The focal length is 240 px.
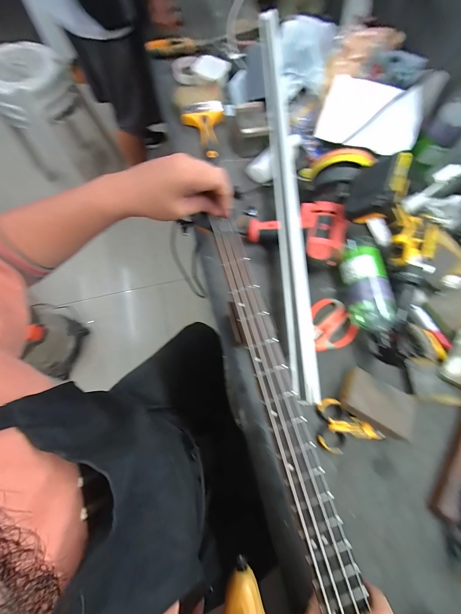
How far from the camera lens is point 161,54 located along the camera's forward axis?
686 millimetres

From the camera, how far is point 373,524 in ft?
1.186

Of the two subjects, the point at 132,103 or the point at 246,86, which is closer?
the point at 246,86

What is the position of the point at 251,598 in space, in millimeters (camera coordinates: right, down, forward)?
(24, 338, 278)

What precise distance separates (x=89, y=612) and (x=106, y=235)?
3.798ft

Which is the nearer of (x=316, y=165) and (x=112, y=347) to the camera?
(x=316, y=165)

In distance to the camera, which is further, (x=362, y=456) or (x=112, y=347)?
(x=112, y=347)

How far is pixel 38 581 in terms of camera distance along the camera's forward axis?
0.555 ft

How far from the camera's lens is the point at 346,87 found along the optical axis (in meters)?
0.520

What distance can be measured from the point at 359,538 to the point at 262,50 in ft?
3.236

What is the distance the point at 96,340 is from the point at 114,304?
20.6 cm

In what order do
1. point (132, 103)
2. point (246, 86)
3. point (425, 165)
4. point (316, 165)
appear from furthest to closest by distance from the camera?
point (132, 103) > point (246, 86) > point (425, 165) > point (316, 165)

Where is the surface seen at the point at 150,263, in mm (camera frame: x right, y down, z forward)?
(-414, -224, 1233)

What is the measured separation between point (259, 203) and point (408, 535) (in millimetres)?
637

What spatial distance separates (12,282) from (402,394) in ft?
1.983

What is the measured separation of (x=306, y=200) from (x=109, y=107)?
1250 mm

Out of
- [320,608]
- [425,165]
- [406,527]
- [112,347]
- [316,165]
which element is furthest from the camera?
[112,347]

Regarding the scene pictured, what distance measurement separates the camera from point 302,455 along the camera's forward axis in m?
0.303

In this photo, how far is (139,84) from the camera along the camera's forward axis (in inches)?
30.09

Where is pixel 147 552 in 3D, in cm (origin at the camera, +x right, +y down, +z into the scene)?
(-8.1, 24.0, 23.4)

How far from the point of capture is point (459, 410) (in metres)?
0.403

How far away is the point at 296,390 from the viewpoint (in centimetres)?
37.8

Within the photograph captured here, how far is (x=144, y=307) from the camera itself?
52.26 inches
